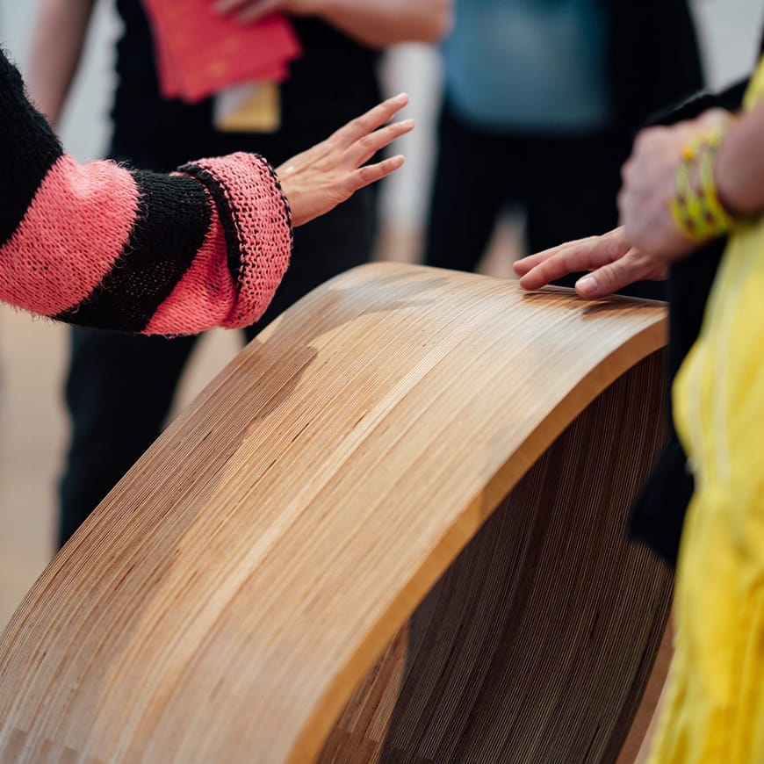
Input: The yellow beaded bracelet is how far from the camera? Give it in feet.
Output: 4.0
